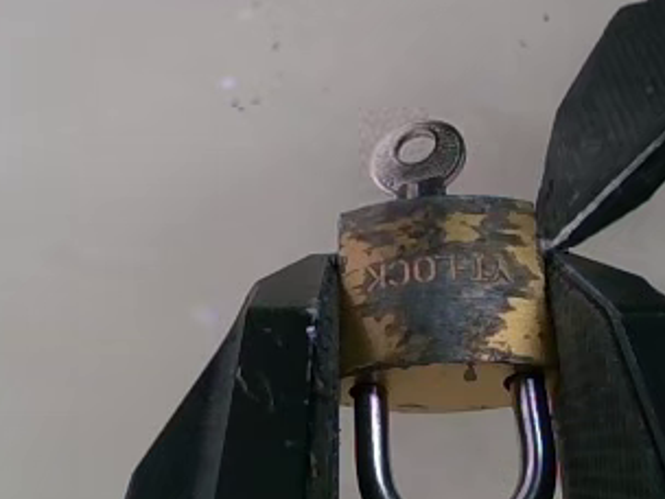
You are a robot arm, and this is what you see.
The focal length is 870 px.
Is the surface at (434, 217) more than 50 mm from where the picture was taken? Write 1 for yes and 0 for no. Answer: 1
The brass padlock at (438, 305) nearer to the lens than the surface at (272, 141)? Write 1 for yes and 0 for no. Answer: 1
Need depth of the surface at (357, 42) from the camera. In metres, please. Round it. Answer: ~0.29 m
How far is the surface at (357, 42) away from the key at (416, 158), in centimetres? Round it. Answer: ~19 cm
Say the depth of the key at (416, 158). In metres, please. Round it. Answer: ~0.11 m
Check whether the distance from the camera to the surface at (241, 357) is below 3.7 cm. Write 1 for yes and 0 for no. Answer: 0
